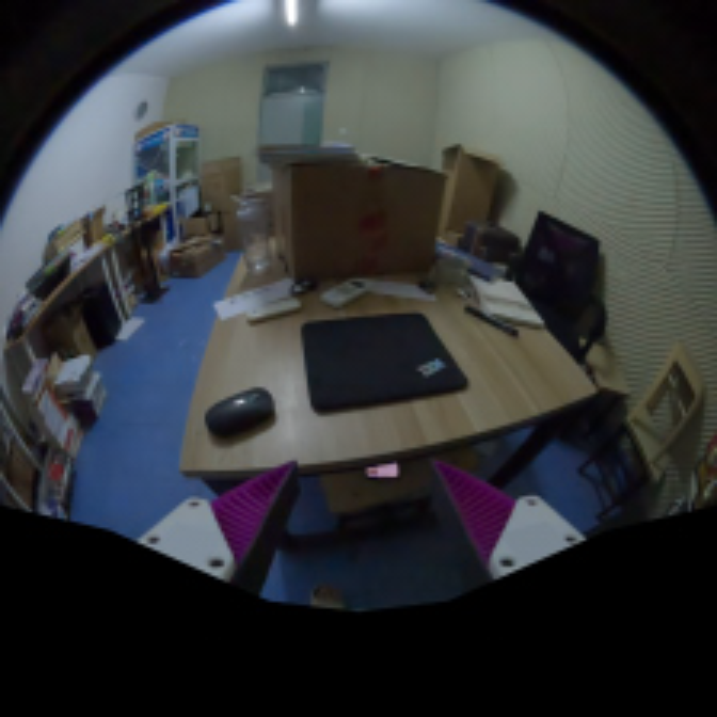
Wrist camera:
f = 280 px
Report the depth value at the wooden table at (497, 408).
about 41.0 cm
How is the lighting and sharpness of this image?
The room is rather dim and the image is a bit soft, with a bright ceiling light at the top.
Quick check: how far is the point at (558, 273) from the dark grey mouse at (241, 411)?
about 165.2 cm
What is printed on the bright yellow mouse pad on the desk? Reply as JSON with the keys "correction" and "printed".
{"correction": "The mouse pad is black, not bright yellow.", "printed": "A small IBM logo near one corner"}
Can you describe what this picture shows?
A wide fisheye view of a cluttered room with a blue floor, where a two-fingered gripper faces a wooden desk holding a mouse, a dark mouse pad, papers and a large cardboard box.
